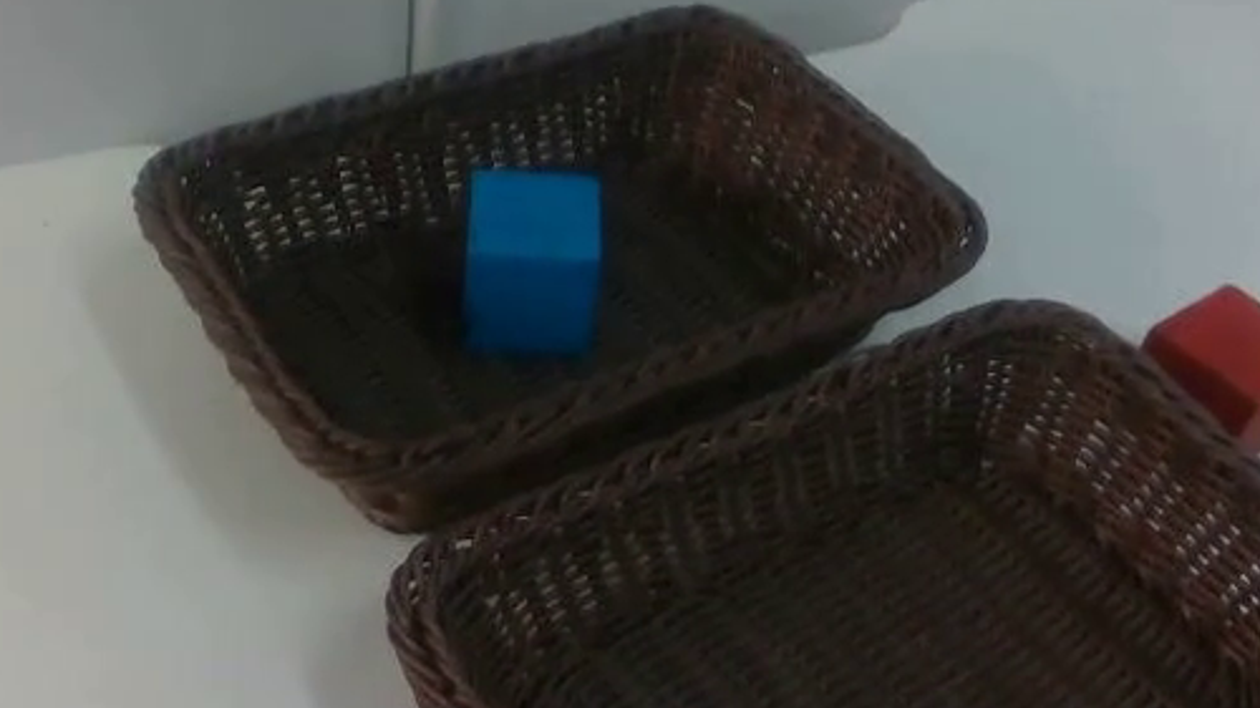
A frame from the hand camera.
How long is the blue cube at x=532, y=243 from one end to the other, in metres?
0.069 m.
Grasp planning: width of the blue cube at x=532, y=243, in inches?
1.9 in.
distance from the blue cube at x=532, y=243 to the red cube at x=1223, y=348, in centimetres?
26.3 cm.
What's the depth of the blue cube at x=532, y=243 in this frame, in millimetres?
563 mm.
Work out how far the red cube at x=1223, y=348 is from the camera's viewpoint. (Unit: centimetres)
58.5 cm.
